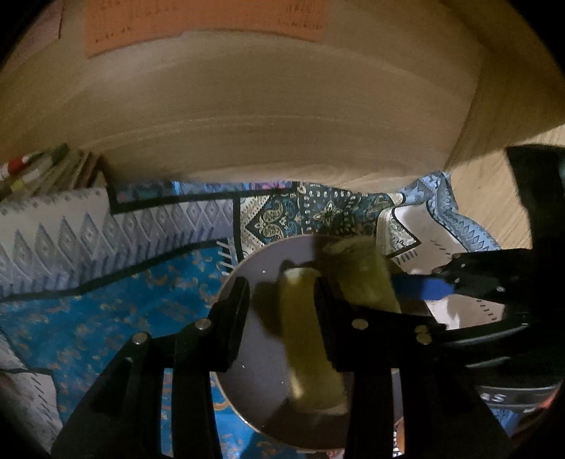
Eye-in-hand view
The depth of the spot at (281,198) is 24.0 centimeters.
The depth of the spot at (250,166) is 21.6 centimeters.
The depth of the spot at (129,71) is 10.4 centimeters.
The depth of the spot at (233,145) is 19.4 centimeters.
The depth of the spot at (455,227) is 31.0 centimeters.
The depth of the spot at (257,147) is 20.3 centimeters.
